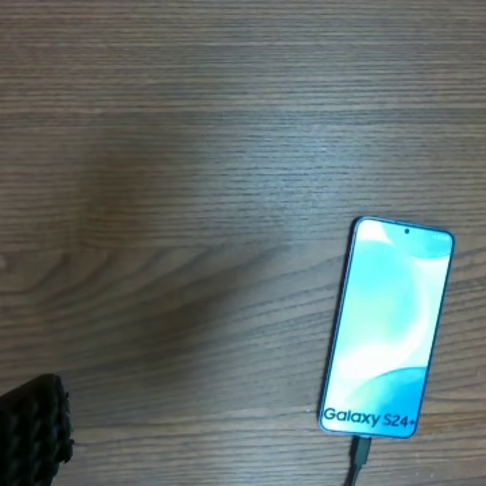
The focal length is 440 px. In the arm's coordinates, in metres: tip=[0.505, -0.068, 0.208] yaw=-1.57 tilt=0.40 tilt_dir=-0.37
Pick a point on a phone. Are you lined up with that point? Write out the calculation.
Phone: pixel (401, 254)
Spot straight below the gripper: (232, 267)
Gap right in the image ≈ 0.118 m
Gap up in the image ≈ 0.009 m
Image right, in the arm's axes = (cos(yaw), sin(yaw)) = (cos(-1.57), sin(-1.57)) = (0.001, -1.000)
Image up, in the arm's axes = (-sin(yaw), cos(yaw)) = (1.000, 0.001)
Move = gap right × image right + gap up × image up = 0.118 × (0.001, -1.000) + 0.009 × (1.000, 0.001) = (0.009, -0.118) m
Target = tip + move = (0.505, -0.068) + (0.009, -0.118) = (0.514, -0.186) m
Length of the move = √(0.009² + (-0.118)²) = 0.118 m
Lined up (within 0.02 m)? 0.118 ≥ 0.02, so no
